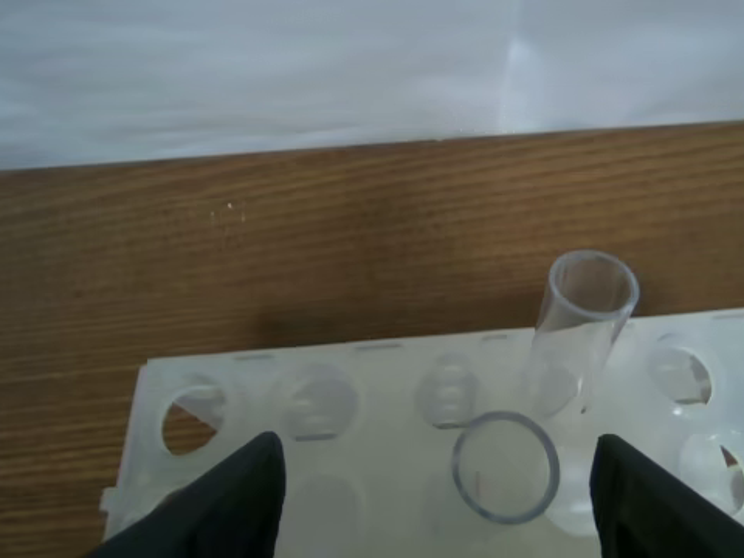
Question: Which way should I jog the tool to line it up with the rack at column 385, row 451, left or right?
Answer: Left

Question: What's the depth of the rack at column 385, row 451 in this frame? Give it in cm. Say it as you would aloud.
Answer: Eleven centimetres

